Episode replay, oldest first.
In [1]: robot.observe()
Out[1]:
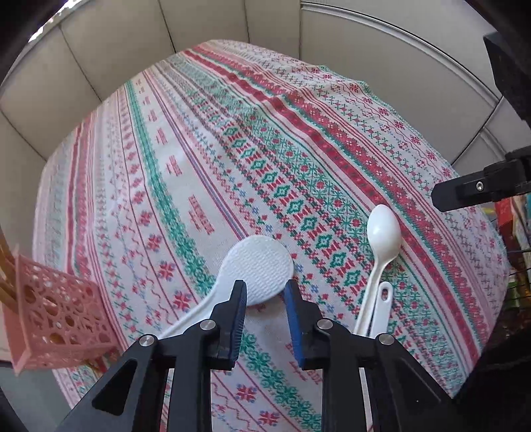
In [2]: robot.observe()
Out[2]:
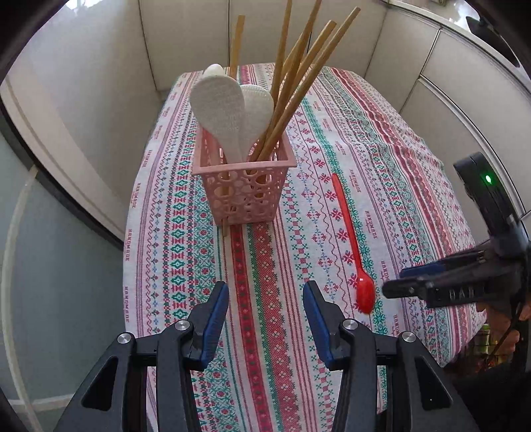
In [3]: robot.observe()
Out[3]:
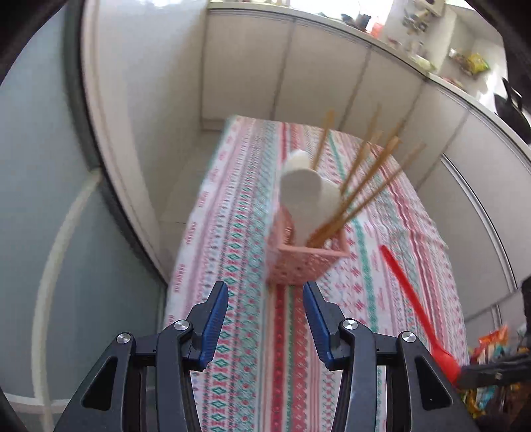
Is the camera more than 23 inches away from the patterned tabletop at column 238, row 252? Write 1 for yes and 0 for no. 0
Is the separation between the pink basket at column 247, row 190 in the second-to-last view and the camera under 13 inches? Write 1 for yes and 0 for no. 1
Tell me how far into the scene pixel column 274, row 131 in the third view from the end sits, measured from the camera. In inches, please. 7.8 inches.
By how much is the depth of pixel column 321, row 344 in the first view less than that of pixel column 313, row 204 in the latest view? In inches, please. 5.9 inches.
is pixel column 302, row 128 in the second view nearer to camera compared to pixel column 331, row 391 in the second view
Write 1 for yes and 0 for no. 0
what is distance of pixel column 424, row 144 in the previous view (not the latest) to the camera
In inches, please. 14.4 inches.
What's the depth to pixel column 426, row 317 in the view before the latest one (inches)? 7.9 inches.
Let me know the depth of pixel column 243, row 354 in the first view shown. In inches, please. 5.1 inches.
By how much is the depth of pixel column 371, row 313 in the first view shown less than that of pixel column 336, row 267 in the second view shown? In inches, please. 3.6 inches.
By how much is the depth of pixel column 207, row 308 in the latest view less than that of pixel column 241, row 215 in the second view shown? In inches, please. 5.1 inches.
